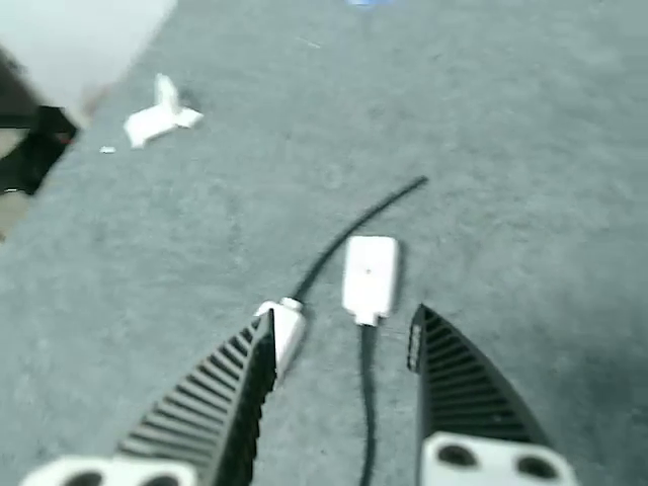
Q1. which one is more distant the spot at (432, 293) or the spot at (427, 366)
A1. The farther one is the spot at (432, 293).

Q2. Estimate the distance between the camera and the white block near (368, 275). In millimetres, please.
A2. 282 millimetres.

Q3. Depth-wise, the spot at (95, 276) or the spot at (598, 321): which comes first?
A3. It looks like the spot at (598, 321) is nearer.

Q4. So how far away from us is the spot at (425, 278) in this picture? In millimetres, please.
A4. Somewhere near 292 millimetres.

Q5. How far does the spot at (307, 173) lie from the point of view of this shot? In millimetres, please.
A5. Approximately 353 millimetres.

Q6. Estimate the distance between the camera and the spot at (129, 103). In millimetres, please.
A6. Approximately 446 millimetres.

